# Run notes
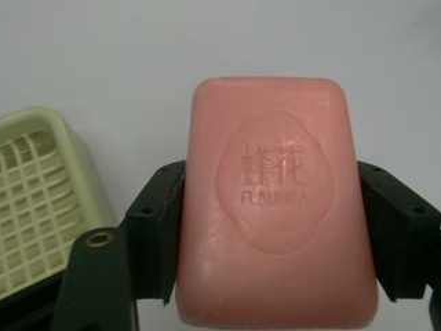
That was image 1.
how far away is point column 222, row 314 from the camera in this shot Roughly 66 mm
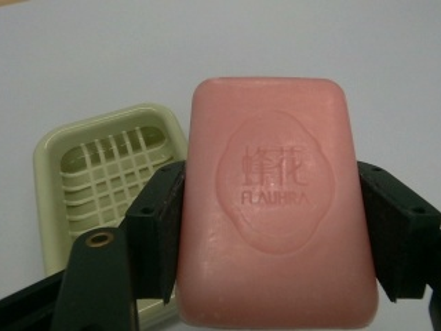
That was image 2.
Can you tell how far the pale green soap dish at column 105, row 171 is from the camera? Roughly 188 mm
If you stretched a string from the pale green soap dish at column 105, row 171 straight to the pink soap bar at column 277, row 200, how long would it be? Roughly 143 mm
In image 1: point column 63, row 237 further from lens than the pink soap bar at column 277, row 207 Yes
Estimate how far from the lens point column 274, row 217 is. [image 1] Roughly 70 mm
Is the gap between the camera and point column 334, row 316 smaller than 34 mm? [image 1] No
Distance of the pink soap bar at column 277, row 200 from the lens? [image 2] Roughly 72 mm
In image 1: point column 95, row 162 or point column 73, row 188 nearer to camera Point column 73, row 188
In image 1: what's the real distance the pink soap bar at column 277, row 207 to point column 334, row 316 Roughly 27 mm
